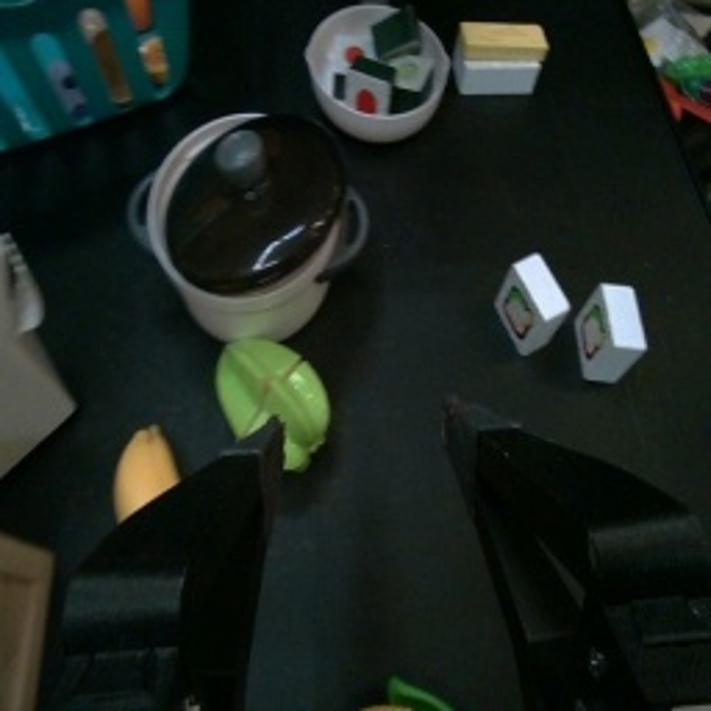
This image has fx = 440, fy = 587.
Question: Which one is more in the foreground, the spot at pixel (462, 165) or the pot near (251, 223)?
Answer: the pot near (251, 223)

